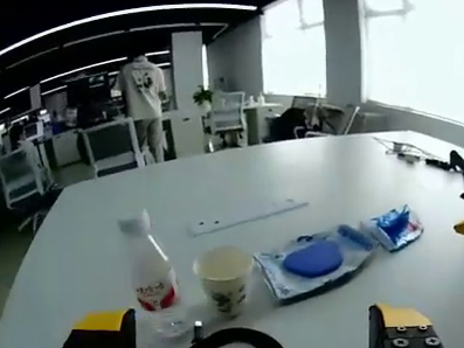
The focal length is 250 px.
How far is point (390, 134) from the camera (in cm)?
142.3
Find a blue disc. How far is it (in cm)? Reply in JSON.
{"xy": [320, 257], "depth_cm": 39.7}
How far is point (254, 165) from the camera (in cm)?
89.1
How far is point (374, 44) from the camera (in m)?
2.049
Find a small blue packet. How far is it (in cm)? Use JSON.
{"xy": [399, 227], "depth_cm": 45.5}
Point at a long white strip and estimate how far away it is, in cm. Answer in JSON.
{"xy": [167, 6], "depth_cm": 286.5}
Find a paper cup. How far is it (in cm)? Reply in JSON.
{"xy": [222, 269], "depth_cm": 31.8}
